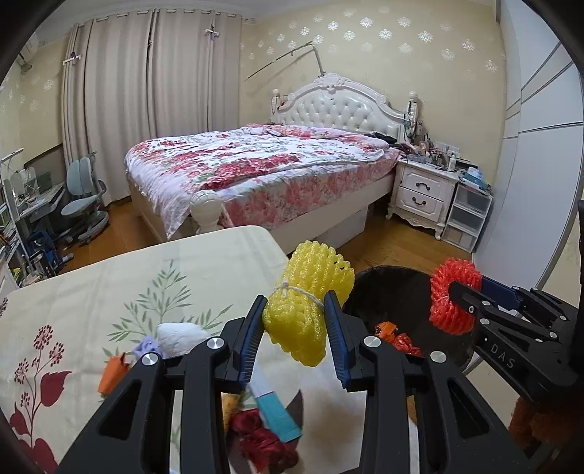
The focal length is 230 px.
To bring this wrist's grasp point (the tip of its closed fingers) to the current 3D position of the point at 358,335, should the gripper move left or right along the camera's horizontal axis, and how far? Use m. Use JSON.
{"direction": "right", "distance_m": 0.026}

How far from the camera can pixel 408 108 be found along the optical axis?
157.9 centimetres

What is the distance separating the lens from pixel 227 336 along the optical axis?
0.082 metres

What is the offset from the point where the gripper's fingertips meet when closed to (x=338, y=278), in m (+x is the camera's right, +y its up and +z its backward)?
(0.027, 0.015, -0.001)

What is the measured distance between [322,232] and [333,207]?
14.0 cm

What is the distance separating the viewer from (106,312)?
225mm

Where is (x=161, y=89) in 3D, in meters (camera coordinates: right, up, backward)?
(-1.613, 1.895, -1.872)

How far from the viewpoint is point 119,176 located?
2004 millimetres

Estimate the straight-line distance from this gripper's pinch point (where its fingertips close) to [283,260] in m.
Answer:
0.223

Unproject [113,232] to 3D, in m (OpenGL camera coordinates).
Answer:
(-1.718, 0.119, -1.624)

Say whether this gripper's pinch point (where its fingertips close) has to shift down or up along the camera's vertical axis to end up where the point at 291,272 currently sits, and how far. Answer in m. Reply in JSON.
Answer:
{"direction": "up", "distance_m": 0.019}

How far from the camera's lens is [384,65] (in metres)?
1.569

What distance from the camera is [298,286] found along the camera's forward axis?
0.121 meters

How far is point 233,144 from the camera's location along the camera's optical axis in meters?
1.272

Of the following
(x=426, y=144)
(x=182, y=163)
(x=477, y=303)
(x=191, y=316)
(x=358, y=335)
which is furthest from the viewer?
(x=426, y=144)

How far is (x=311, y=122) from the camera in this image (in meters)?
2.340

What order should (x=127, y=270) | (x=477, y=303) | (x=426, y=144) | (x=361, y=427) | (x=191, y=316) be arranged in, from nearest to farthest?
(x=477, y=303) < (x=361, y=427) < (x=191, y=316) < (x=127, y=270) < (x=426, y=144)

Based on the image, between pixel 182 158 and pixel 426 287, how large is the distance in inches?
46.69

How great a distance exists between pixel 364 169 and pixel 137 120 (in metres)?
2.563

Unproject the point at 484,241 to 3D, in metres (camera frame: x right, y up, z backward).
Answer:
(1.396, 0.025, -1.191)

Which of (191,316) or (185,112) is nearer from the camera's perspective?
(191,316)

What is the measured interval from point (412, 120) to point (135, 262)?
7.293 feet

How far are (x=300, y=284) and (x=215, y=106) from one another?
129.90 inches

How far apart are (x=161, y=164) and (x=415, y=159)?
5.983 ft

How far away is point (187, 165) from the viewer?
808mm

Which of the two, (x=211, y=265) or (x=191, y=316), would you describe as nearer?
(x=191, y=316)

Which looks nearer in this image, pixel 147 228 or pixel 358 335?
pixel 358 335
